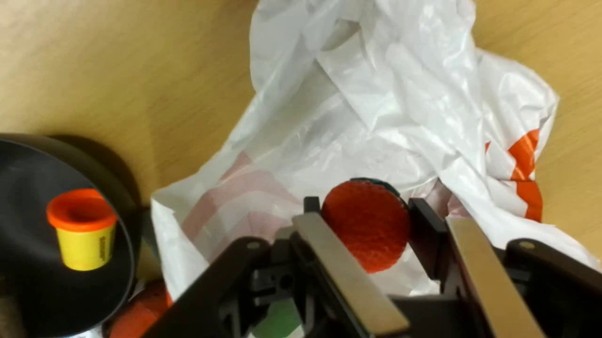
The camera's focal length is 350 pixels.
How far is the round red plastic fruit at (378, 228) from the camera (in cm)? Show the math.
True size ≈ 4.2 cm
Endpoints: (341, 183), (401, 256)
Size in the image = √((401 - 341)² + (256 - 183)²) = 94 px
Distance from the camera = focal length × true size / size in the image = 350 × 4.2 / 94 = 15.6 cm
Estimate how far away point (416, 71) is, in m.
0.229
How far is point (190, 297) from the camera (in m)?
0.087
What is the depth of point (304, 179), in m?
0.300
